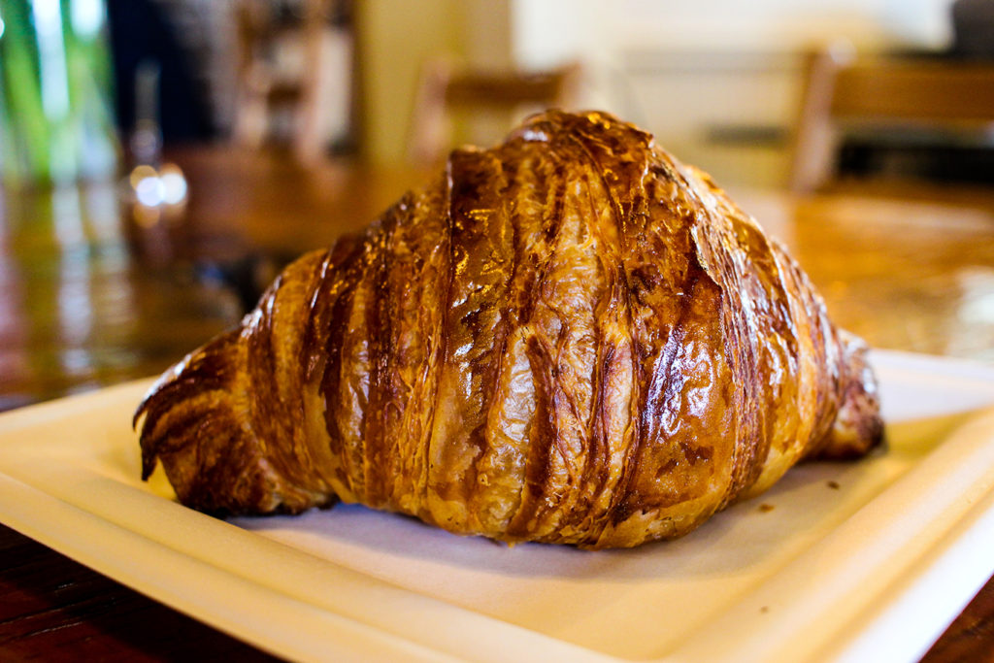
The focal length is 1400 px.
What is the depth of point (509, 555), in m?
1.290
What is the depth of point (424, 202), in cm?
136.1
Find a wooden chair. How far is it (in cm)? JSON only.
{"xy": [480, 104], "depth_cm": 335.2}
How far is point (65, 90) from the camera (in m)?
2.866
